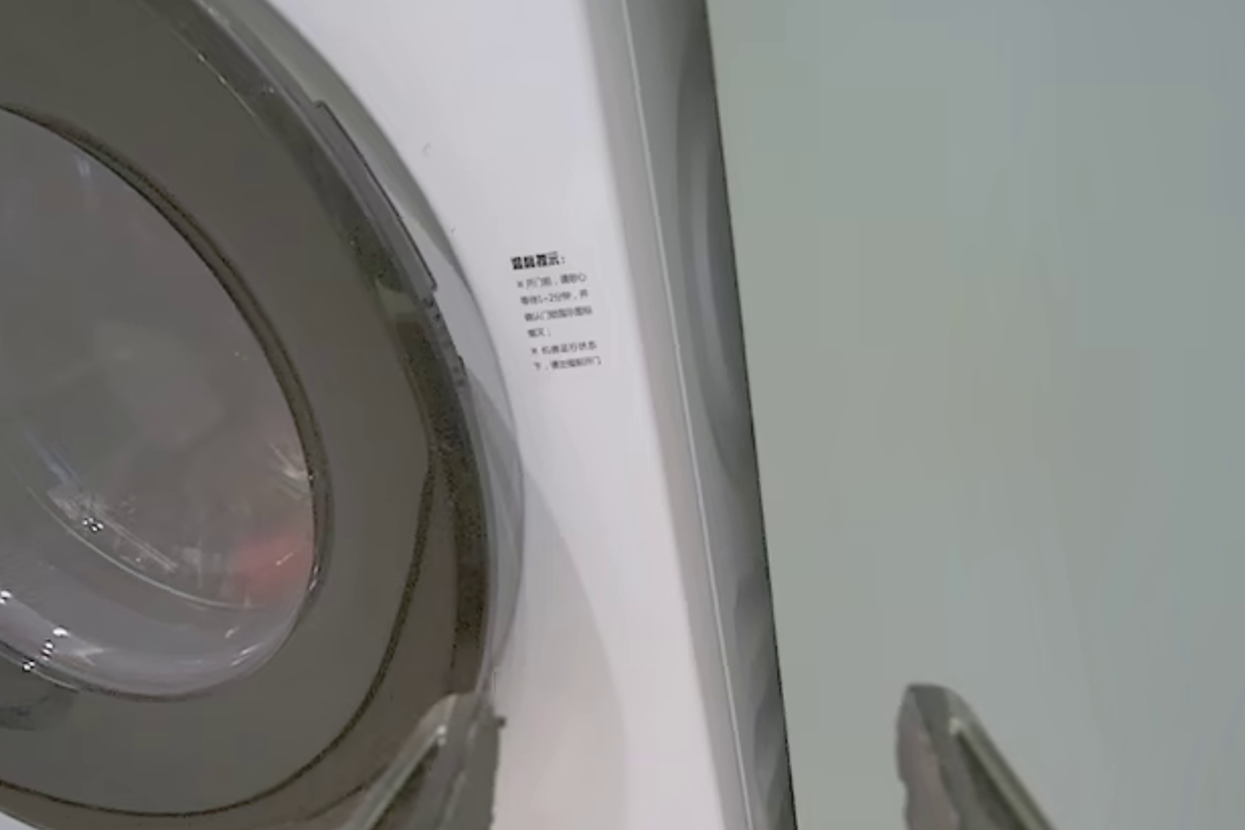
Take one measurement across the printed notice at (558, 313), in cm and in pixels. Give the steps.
Real size ≈ 4.7 cm
Endpoints: (548, 252), (568, 368)
Size in pixels = √((568 − 548)² + (368 − 252)²) = 118 px
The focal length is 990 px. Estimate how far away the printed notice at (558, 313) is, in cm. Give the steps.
Distance from the camera = focal length × real size ÷ size in pixels = 990 × 4.7 ÷ 118 = 39.4 cm
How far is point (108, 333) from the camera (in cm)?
47.0
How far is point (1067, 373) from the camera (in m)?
0.389
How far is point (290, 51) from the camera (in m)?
0.367
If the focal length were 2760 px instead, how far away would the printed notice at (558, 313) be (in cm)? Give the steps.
Distance from the camera = focal length × real size ÷ size in pixels = 2760 × 4.7 ÷ 118 = 109.9 cm
